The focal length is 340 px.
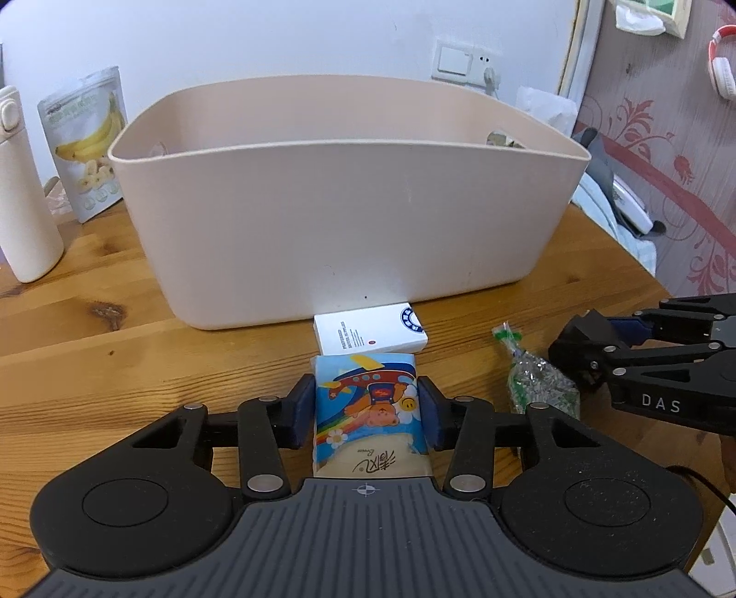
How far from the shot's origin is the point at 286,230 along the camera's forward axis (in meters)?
0.147

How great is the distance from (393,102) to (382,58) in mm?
307

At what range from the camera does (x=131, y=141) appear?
14.7 centimetres

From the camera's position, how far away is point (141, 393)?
0.160m

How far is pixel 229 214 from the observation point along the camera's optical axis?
13.2 cm

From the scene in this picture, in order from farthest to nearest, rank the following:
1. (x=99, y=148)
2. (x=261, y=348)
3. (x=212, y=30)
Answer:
(x=212, y=30), (x=99, y=148), (x=261, y=348)

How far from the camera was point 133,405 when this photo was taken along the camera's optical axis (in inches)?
6.08

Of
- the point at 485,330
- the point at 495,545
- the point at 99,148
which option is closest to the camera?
the point at 495,545

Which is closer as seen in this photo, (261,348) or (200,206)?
(200,206)

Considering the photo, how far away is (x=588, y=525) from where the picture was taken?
41 millimetres

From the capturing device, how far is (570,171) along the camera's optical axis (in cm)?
17.1

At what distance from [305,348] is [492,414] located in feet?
0.425

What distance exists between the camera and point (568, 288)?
26.8cm

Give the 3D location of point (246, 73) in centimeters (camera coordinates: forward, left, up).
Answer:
(43.8, 19.3, 36.1)

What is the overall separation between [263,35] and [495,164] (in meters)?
0.485

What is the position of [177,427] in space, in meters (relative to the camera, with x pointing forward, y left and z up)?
(0.083, 0.055, -0.037)

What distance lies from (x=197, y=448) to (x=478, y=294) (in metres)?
0.220

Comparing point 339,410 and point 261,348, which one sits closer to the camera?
point 339,410

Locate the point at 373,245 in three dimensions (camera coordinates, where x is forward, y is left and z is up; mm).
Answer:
(169, -2, 26)

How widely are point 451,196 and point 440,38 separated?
22.31 inches

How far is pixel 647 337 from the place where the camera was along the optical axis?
0.162 metres

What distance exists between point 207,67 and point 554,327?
57.3cm

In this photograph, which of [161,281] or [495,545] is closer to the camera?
[495,545]
